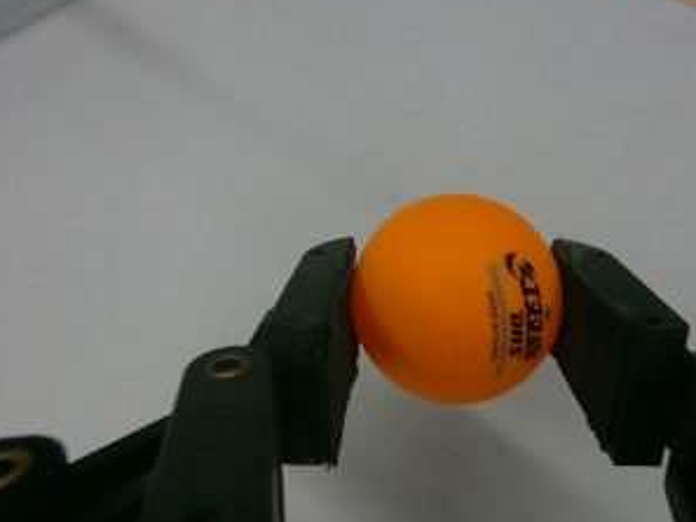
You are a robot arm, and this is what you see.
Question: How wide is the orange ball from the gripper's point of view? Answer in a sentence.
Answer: The real-world width of the orange ball is close to 33 mm.

